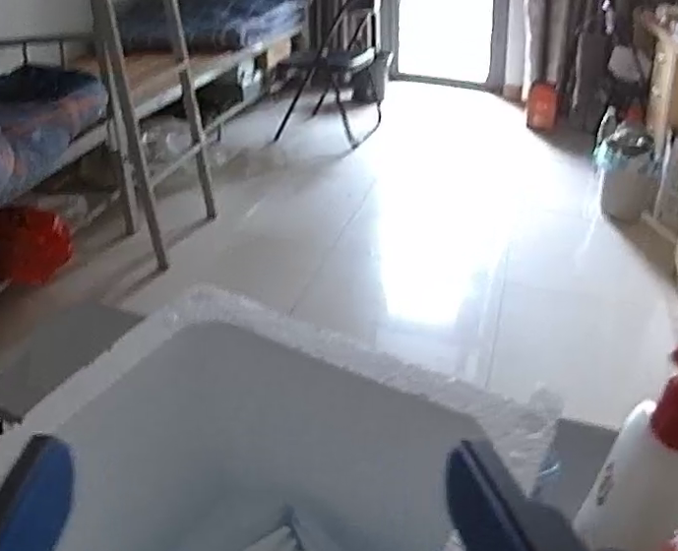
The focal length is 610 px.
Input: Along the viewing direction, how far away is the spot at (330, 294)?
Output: 1.84 m.
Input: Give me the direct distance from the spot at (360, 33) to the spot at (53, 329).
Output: 2.95 m.
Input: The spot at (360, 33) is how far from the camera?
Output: 3.09 m.
